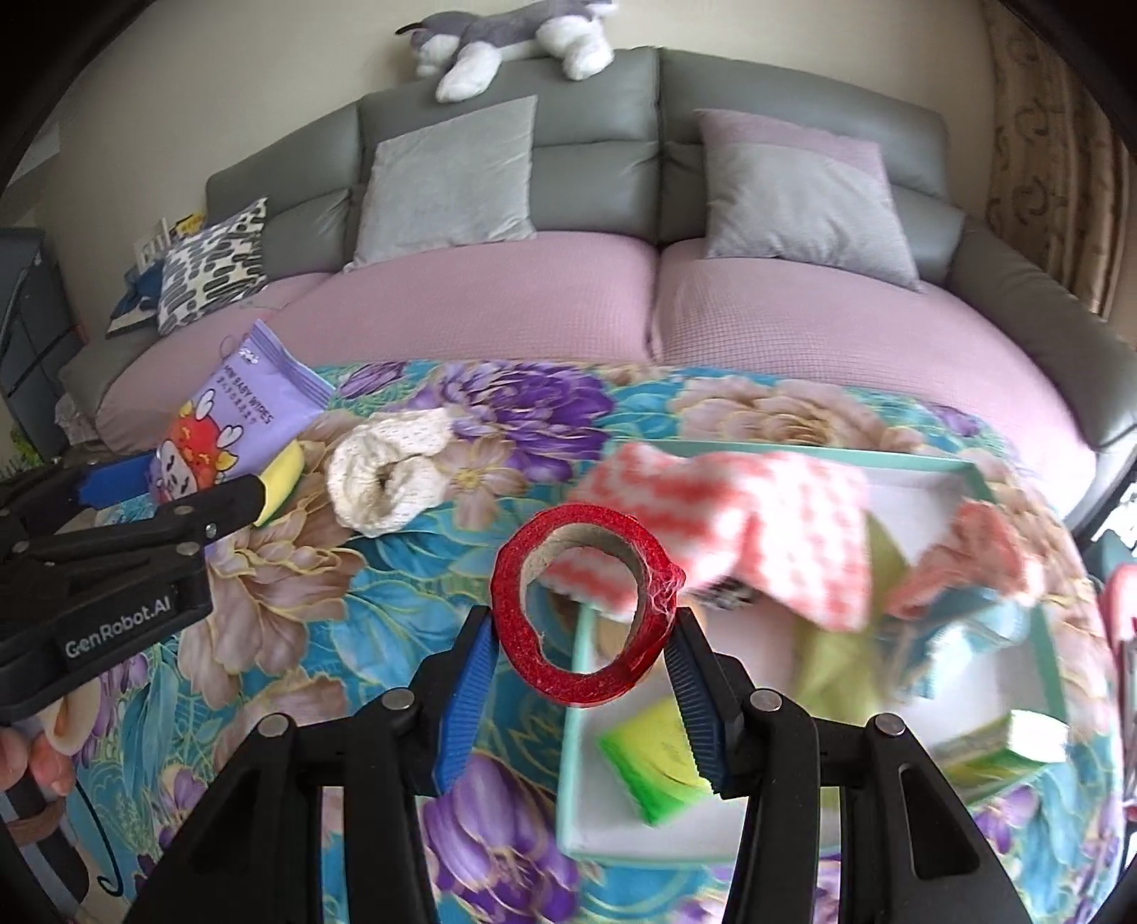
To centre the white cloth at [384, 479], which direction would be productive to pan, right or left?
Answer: left
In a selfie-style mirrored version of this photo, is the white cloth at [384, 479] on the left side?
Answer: no
